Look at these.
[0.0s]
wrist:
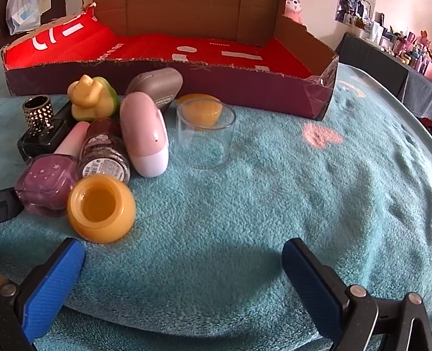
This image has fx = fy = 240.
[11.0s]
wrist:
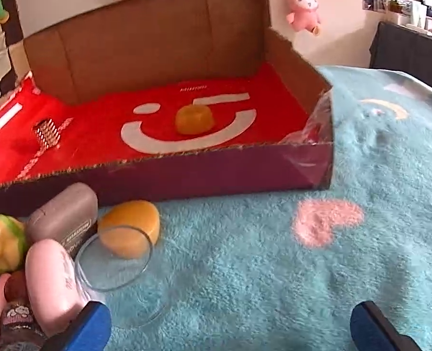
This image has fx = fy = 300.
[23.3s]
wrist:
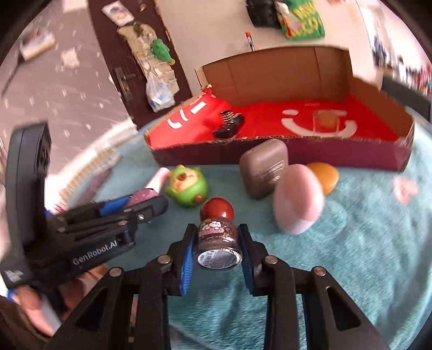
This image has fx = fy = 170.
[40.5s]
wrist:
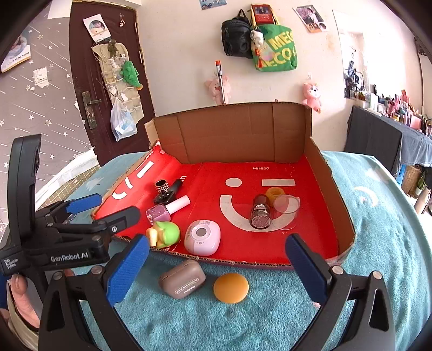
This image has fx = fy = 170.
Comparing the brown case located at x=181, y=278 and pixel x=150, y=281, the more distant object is pixel x=150, y=281.
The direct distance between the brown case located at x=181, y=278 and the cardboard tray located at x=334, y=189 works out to 20.0 cm.
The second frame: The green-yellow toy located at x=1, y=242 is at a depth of 13.3 cm.
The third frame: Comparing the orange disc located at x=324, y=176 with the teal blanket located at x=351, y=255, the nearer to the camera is the teal blanket.
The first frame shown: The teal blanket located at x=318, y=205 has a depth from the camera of 14.6 cm.
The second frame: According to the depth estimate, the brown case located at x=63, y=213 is 13.8 cm from the camera.
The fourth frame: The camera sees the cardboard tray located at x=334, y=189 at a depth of 16.4 cm.
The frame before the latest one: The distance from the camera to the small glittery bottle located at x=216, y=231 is 9.8 cm.
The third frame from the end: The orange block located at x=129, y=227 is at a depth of 15.5 cm.
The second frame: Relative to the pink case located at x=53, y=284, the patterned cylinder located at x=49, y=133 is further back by 18.7 cm.
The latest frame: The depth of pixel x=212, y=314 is 14.1 cm.
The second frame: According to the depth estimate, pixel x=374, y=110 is 29.8 cm from the camera.
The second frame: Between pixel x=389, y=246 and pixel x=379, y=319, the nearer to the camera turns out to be pixel x=379, y=319.
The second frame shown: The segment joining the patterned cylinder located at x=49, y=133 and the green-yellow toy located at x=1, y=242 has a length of 18.8 cm.
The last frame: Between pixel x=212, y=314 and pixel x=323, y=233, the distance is 16.6 cm.
